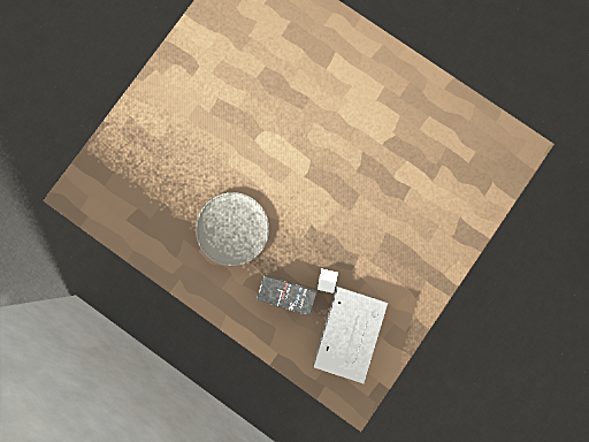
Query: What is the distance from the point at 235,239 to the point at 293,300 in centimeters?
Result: 20
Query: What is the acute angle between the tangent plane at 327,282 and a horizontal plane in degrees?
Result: 0
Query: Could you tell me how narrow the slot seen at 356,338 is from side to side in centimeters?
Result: 3
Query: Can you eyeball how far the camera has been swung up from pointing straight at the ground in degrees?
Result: 5
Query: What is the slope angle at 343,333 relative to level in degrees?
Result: 1
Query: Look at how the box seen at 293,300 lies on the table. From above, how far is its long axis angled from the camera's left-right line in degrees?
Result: 17
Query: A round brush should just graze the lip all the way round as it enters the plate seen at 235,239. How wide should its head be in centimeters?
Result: 17
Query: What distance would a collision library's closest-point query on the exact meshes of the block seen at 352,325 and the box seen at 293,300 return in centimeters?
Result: 4
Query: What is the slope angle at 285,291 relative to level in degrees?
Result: 0
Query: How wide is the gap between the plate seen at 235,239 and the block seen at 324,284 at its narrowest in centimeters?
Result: 14
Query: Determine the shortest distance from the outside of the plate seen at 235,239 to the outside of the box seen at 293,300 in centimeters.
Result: 5
